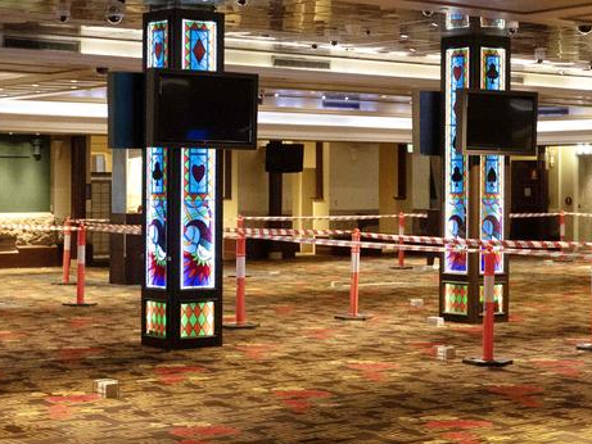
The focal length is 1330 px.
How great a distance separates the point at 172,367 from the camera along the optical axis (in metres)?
9.89

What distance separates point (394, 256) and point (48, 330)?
13093mm

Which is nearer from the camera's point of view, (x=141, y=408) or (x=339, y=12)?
(x=141, y=408)

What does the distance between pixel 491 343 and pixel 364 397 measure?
1671 mm

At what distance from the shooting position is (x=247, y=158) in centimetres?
2505

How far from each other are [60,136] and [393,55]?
877cm

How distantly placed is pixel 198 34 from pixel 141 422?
13.8 feet

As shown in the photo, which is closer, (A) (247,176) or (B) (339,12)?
(B) (339,12)

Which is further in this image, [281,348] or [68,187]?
[68,187]

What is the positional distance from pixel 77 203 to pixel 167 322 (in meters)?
12.4

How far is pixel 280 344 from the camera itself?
11.3 m

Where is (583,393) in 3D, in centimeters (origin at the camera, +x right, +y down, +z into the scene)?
(190, 113, 879)

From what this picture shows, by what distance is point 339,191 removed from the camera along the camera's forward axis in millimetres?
25775

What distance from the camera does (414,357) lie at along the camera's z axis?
10.5 metres

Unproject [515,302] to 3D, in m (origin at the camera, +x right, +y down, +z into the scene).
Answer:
(2.56, 0.93, 15.49)

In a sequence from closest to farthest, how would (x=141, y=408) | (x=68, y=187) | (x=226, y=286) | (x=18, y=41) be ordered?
1. (x=141, y=408)
2. (x=18, y=41)
3. (x=226, y=286)
4. (x=68, y=187)

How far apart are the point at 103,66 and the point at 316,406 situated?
7.18m

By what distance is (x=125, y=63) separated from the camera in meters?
14.5

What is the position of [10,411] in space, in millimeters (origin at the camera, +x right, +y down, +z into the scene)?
(-1711, 1136, 7997)

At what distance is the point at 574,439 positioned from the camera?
7207 millimetres

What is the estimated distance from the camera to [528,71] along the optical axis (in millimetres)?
18097

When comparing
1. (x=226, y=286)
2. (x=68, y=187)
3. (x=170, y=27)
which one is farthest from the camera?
(x=68, y=187)

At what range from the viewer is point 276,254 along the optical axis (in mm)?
24464
